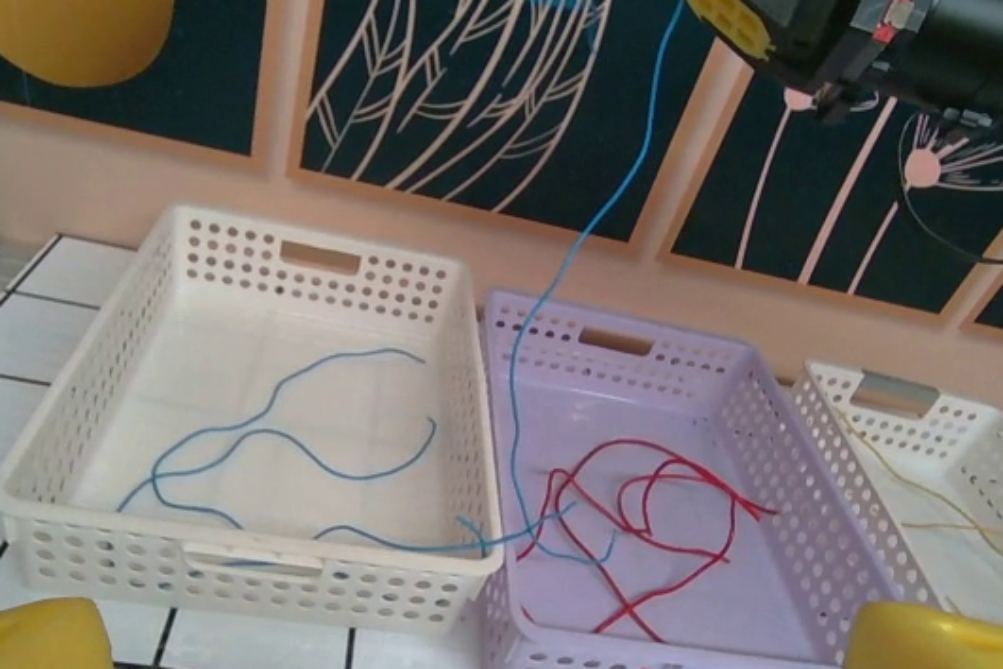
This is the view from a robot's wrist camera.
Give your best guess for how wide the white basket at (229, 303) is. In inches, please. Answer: Around 10 in.
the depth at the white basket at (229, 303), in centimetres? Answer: Around 64 cm.
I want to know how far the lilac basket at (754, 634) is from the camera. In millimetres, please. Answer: Around 502 mm.
